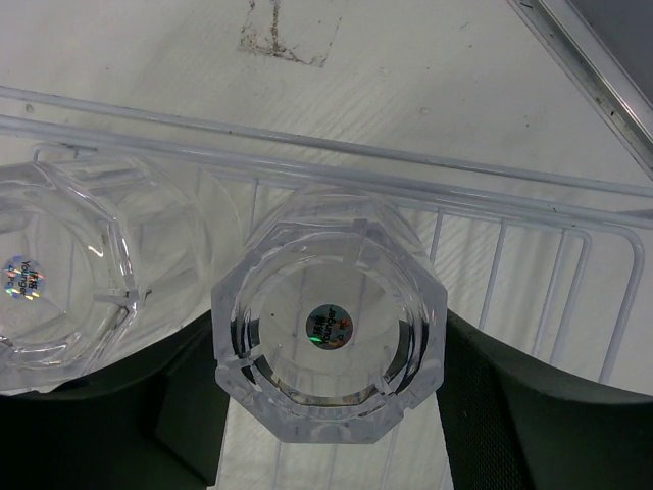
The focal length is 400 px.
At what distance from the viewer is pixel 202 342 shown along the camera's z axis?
0.343 feet

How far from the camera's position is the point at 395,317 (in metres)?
0.113

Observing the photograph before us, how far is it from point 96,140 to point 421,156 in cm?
16.9

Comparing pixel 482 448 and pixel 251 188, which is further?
pixel 251 188

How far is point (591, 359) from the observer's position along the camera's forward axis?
0.730 feet

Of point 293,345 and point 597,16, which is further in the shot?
point 597,16

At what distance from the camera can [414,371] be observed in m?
0.110

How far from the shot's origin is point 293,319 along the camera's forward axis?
0.117 metres

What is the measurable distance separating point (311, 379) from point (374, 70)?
5.98 inches

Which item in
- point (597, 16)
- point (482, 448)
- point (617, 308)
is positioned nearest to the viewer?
point (482, 448)

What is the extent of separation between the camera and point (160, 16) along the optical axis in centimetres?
19.5

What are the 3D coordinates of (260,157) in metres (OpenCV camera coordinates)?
(-0.038, -0.048, 0.207)

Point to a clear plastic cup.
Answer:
(329, 306)

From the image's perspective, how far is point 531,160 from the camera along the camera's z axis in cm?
20.3

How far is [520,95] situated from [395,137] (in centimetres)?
6.5

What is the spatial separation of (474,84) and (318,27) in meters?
0.082

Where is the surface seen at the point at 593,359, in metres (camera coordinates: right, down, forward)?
(0.145, 0.061, 0.223)

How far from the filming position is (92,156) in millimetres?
209
